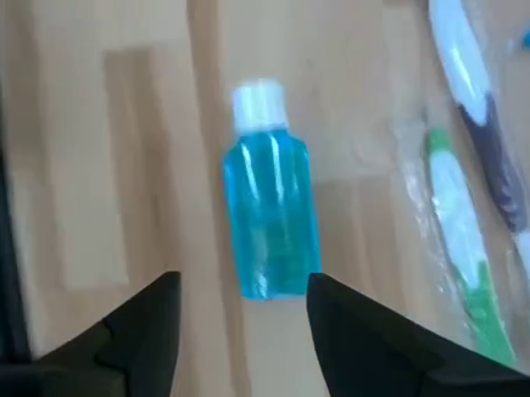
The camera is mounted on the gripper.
- When packing a bag, which of the small teal bottle at column 271, row 202 or the white cap at column 257, row 96 is the bulkier item to fit in?
A: the white cap
B: the small teal bottle
- B
- Suppose the right arm holds the white cap at column 257, row 96 and the left arm holds the small teal bottle at column 271, row 202, each across its width. Which arm has its fingers closer together, left arm or right arm?
A: left arm
B: right arm
- B
